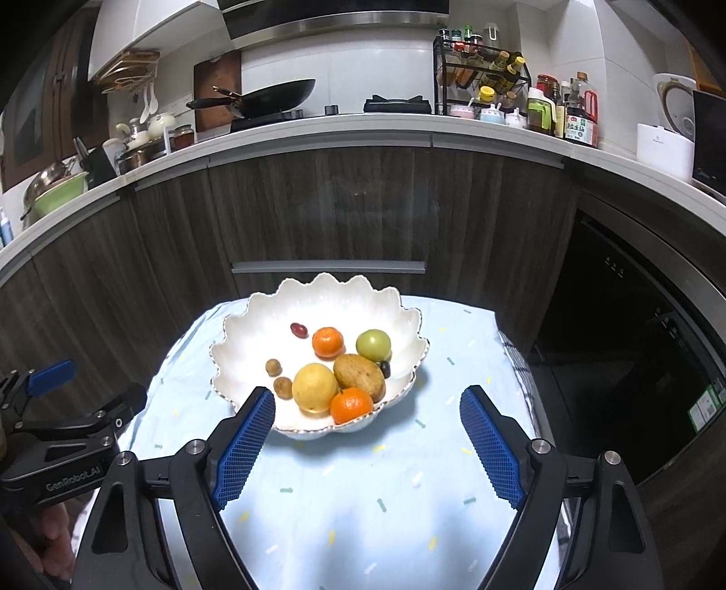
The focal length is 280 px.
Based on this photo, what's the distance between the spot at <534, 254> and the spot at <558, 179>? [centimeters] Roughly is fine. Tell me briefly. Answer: Approximately 23 centimeters.
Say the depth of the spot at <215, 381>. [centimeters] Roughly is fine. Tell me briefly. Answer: It's roughly 29 centimeters from the lens.
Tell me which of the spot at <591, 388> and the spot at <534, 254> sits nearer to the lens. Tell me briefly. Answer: The spot at <591, 388> is nearer the lens.
